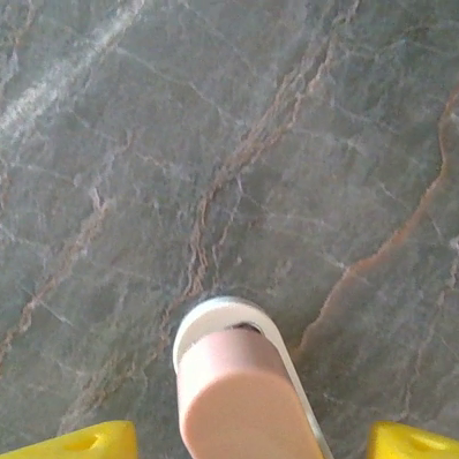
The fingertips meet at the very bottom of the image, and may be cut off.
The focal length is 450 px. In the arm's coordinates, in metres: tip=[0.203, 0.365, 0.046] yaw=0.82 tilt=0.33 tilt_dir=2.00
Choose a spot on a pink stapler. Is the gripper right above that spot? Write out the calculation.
Pink stapler: pixel (230, 404)
Spot straight below the gripper: (253, 442)
Gap right in the picture ≈ -0.006 m
Gap up in the picture ≈ 0.015 m
Picture right, in the arm's axes = (cos(yaw), sin(yaw)) = (cos(0.82), sin(0.82)) = (0.682, 0.731)
Picture up, in the arm's axes = (-sin(yaw), cos(yaw)) = (-0.731, 0.682)
Move = gap right · picture right + gap up · picture up = -0.006 · (0.682, 0.731) + 0.015 · (-0.731, 0.682) = (-0.015, 0.006) m
Target = tip + move = (0.203, 0.365) + (-0.015, 0.006) = (0.188, 0.371) m
Length of the move = √((-0.015)² + 0.006²) = 0.016 m
Lined up (within 0.02 m)? 0.016 < 0.02, so yes
